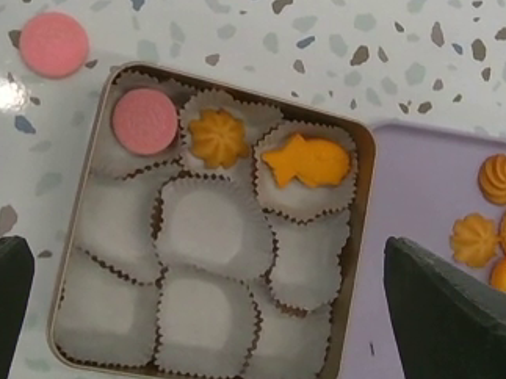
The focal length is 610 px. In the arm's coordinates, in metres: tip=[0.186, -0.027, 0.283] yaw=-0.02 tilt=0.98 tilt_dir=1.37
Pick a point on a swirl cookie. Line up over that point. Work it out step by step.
Swirl cookie: at (502, 179)
Spot straight below the gripper: (115, 225)
Error right in the image ≈ 0.301 m
Error up in the image ≈ 0.036 m
Image right, in the arm's axes = (cos(yaw), sin(yaw)) = (cos(-0.02), sin(-0.02)) = (1.000, -0.020)
Image up, in the arm's axes = (-sin(yaw), cos(yaw)) = (0.020, 1.000)
Move = error right × image right + error up × image up = 0.301 × (1.000, -0.020) + 0.036 × (0.020, 1.000) = (0.302, 0.030) m
Goal = tip + move = (0.186, -0.027) + (0.302, 0.030) = (0.488, 0.003) m
Distance to move = √(0.302² + 0.030²) = 0.303 m
Lined up before moving (within 0.02 m)? 0.303 ≥ 0.02, so no
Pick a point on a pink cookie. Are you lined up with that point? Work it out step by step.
Pink cookie: at (143, 119)
Spot straight below the gripper: (115, 225)
Error right in the image ≈ 0.015 m
Error up in the image ≈ 0.069 m
Image right, in the arm's axes = (cos(yaw), sin(yaw)) = (cos(-0.02), sin(-0.02)) = (1.000, -0.020)
Image up, in the arm's axes = (-sin(yaw), cos(yaw)) = (0.020, 1.000)
Move = error right × image right + error up × image up = 0.015 × (1.000, -0.020) + 0.069 × (0.020, 1.000) = (0.016, 0.069) m
Goal = tip + move = (0.186, -0.027) + (0.016, 0.069) = (0.202, 0.042) m
Distance to move = √(0.016² + 0.069²) = 0.071 m
Lined up (within 0.02 m)? 0.071 ≥ 0.02, so no
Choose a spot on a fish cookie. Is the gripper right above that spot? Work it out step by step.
Fish cookie: at (304, 163)
Spot straight below the gripper: (115, 225)
Error right in the image ≈ 0.129 m
Error up in the image ≈ 0.045 m
Image right, in the arm's axes = (cos(yaw), sin(yaw)) = (cos(-0.02), sin(-0.02)) = (1.000, -0.020)
Image up, in the arm's axes = (-sin(yaw), cos(yaw)) = (0.020, 1.000)
Move = error right × image right + error up × image up = 0.129 × (1.000, -0.020) + 0.045 × (0.020, 1.000) = (0.130, 0.042) m
Goal = tip + move = (0.186, -0.027) + (0.130, 0.042) = (0.316, 0.015) m
Distance to move = √(0.130² + 0.042²) = 0.137 m
Lined up (within 0.02 m)? 0.137 ≥ 0.02, so no
